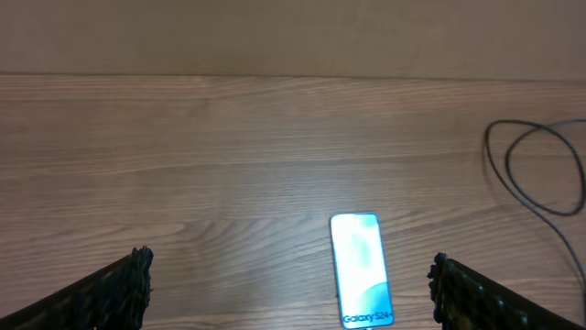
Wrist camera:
Prompt: Is the phone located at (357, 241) less than 9.4 inches from the gripper's fingertips?
Response: nope

